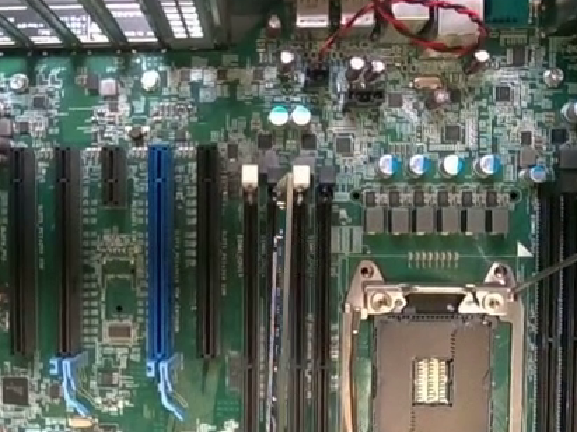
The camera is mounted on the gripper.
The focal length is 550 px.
need distance the surface at (335, 174) to the surface at (444, 284)
I need it in cm.
6.7 centimetres
I'd like the distance from the camera to the surface at (444, 284). I need it in cm.
24.2 centimetres
How far away does the surface at (558, 17) sit from the point where this was shot in cm?
24.1 centimetres
What's the depth to the surface at (453, 207) in cm?
24.2 centimetres
Quick sanity check: the surface at (359, 304) more than 50 centimetres out from the camera? (yes/no)
no
Tell me the distance from the viewpoint to the surface at (93, 63). I need it in cm.
23.9 centimetres
how far away is the surface at (292, 112) from the camera in this shot
I need it in cm.
23.5 centimetres
